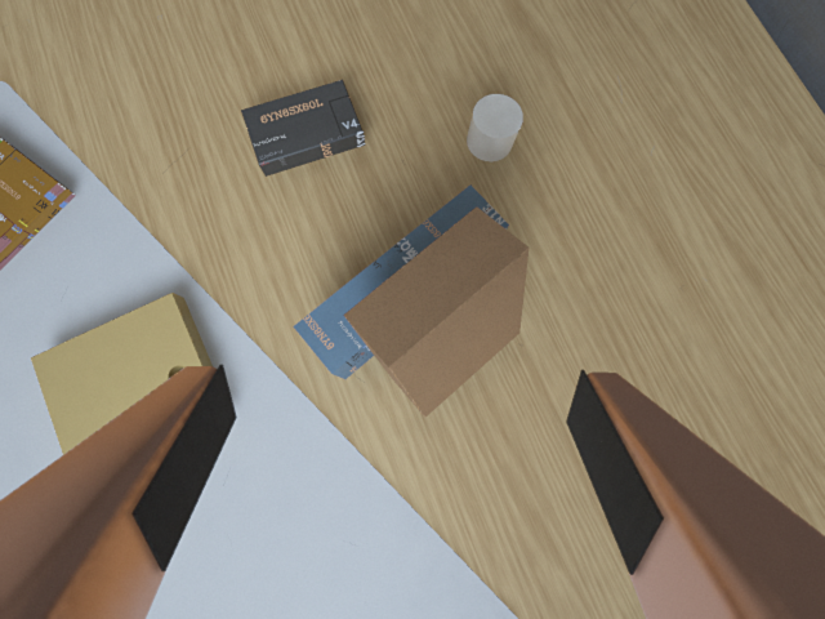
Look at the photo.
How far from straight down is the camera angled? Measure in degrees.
12

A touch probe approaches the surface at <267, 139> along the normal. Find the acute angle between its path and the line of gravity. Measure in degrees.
0

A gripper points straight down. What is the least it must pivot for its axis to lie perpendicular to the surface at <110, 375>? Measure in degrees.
0

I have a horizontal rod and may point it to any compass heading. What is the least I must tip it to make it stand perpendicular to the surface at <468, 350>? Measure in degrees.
18

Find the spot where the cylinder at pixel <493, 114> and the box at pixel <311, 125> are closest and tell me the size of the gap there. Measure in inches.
2.8

